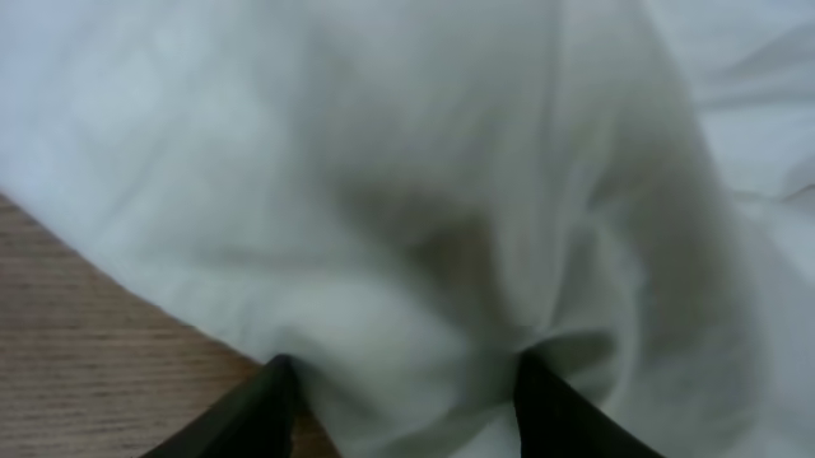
<question>Say the move that gets the fingers lined up with the white garment at (391, 183). (Unit: centimeters) Round it. Count right and up as positive.</question>
<answer>+0, +4</answer>
<question>Suppose you drive the end effector forward by 4 cm. Would you still come up short of the white garment at (391, 183)? Reply YES or NO.</question>
<answer>NO</answer>
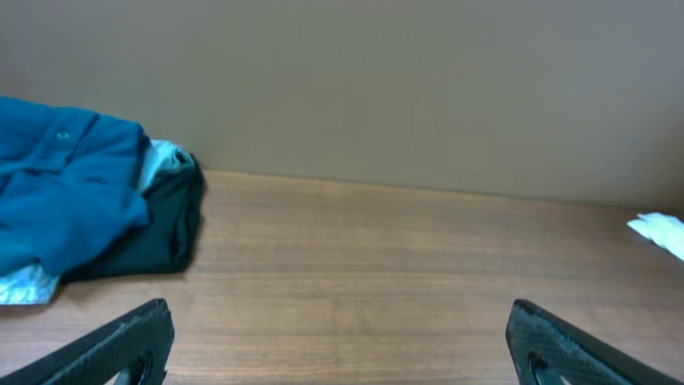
<question>Suppose you drive the end effector forward by 11 cm. Would you still come up short of the black garment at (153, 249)? Reply YES or NO.</question>
<answer>YES</answer>
